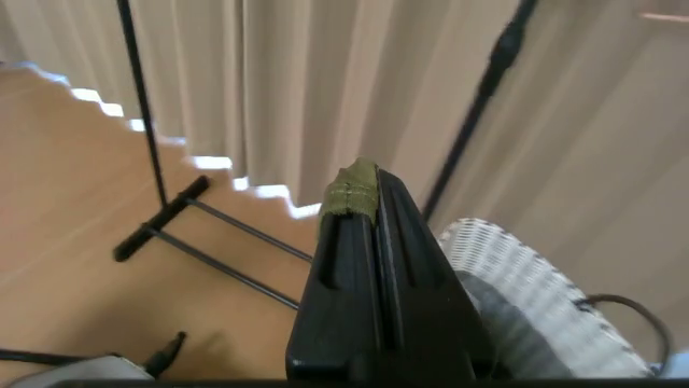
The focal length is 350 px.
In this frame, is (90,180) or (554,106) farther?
(90,180)

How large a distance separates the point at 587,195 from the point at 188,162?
46.84 inches

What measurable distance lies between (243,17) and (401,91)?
0.410 metres

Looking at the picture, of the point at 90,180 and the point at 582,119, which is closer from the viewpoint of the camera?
the point at 582,119

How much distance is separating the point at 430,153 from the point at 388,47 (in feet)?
0.926

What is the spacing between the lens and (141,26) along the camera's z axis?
96.4 centimetres

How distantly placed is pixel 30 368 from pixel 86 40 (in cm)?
91.4

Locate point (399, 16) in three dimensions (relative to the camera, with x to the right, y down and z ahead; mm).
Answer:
(112, -371, 726)

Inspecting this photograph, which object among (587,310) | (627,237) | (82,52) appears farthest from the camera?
(82,52)

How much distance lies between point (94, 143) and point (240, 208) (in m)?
0.571

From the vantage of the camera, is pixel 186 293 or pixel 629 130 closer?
pixel 629 130

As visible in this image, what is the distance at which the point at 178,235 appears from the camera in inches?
40.82

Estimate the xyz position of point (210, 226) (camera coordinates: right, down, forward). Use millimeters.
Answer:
(-412, 94, 1074)

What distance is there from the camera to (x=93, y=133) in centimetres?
122.6

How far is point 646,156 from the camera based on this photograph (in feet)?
2.433

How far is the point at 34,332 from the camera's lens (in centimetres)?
80.0

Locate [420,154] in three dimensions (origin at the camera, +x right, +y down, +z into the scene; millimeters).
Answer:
(195, -108, 920)

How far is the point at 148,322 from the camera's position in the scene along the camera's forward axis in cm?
86.3

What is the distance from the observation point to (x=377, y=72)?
0.821 m

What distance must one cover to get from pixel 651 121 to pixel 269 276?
95.3cm

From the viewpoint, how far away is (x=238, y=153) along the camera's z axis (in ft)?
3.760

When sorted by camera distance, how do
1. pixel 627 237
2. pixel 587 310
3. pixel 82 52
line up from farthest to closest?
1. pixel 82 52
2. pixel 627 237
3. pixel 587 310

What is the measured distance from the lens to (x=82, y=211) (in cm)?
102.5
